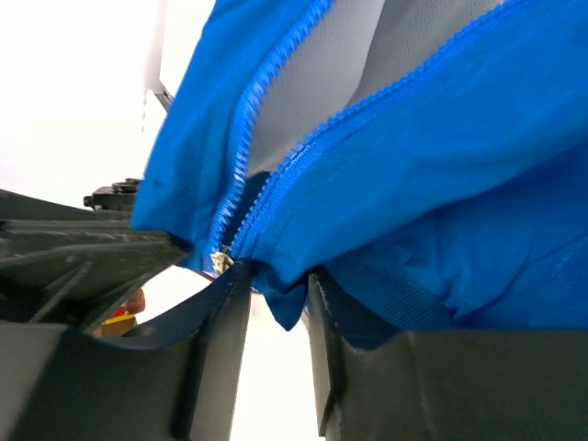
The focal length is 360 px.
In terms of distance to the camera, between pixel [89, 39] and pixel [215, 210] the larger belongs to pixel [89, 39].
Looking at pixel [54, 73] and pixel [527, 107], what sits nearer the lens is pixel [527, 107].
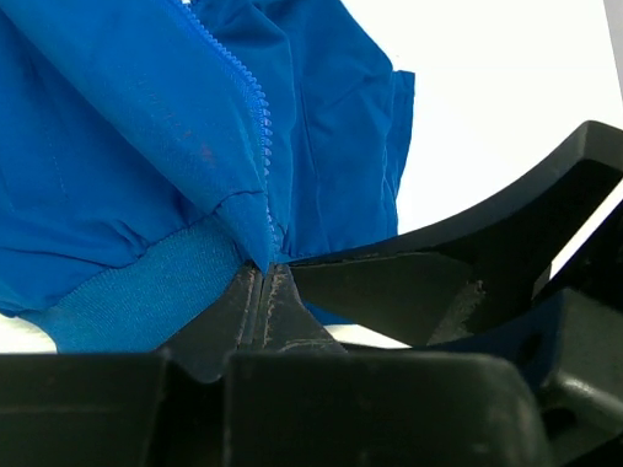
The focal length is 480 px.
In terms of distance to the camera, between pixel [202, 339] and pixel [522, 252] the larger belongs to pixel [522, 252].
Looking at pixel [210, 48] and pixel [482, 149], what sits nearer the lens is pixel [210, 48].
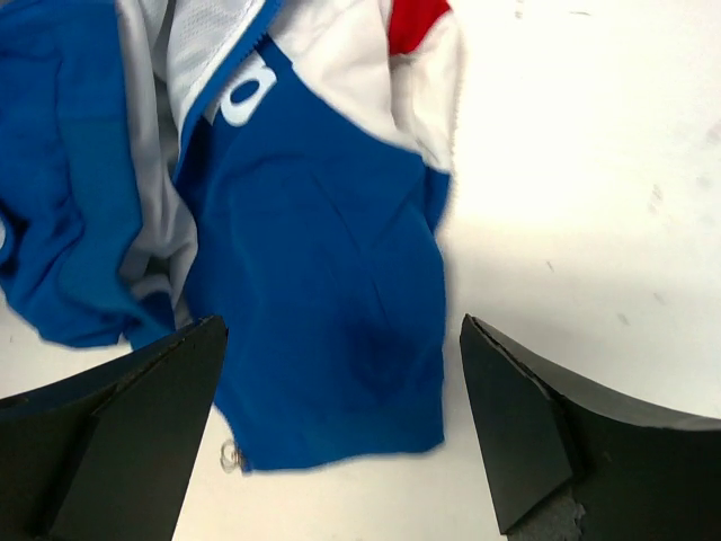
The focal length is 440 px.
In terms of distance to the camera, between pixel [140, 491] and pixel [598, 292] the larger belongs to pixel [598, 292].
